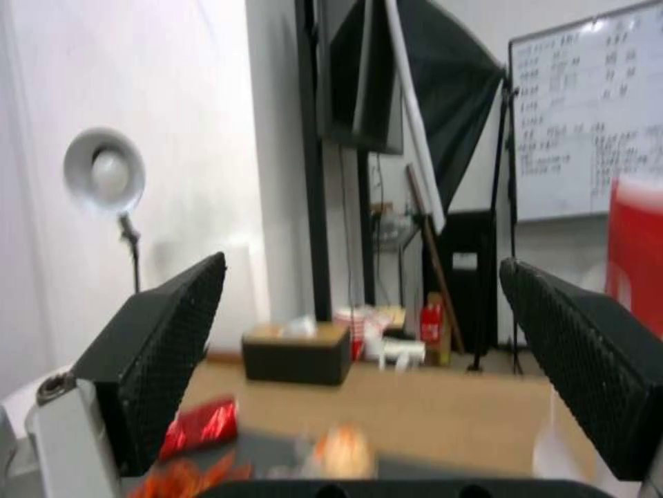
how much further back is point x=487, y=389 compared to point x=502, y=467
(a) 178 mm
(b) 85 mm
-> (a) 178 mm
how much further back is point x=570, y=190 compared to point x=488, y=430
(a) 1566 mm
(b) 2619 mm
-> (a) 1566 mm
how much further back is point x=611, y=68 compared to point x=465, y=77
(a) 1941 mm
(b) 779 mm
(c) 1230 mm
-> (b) 779 mm
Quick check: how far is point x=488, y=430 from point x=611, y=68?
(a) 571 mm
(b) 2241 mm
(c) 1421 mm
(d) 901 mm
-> (b) 2241 mm
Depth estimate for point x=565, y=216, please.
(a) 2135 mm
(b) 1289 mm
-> (a) 2135 mm
